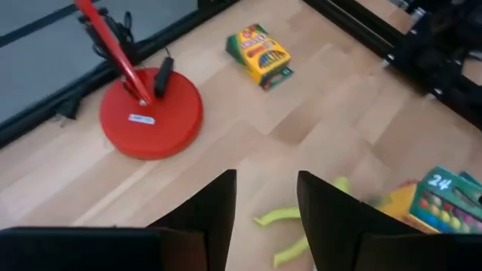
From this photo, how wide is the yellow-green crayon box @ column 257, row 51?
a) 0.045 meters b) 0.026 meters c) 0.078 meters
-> c
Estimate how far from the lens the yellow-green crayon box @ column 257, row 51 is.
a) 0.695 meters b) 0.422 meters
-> b
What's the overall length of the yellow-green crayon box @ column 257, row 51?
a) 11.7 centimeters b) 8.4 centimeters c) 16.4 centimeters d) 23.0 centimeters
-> a
